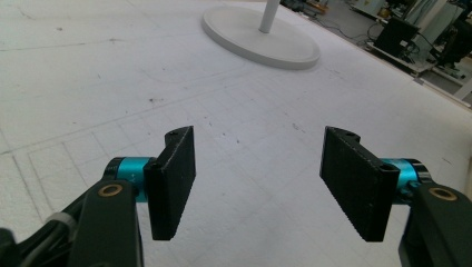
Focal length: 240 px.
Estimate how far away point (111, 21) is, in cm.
31.8
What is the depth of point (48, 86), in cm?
20.4
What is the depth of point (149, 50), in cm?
29.0
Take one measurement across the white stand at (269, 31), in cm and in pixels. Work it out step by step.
True span: about 20.3 cm
Opposite edges: (203, 15), (314, 42)
Span in pixels = sqrt((314 - 203)^2 + (42 - 15)^2) = 114 px
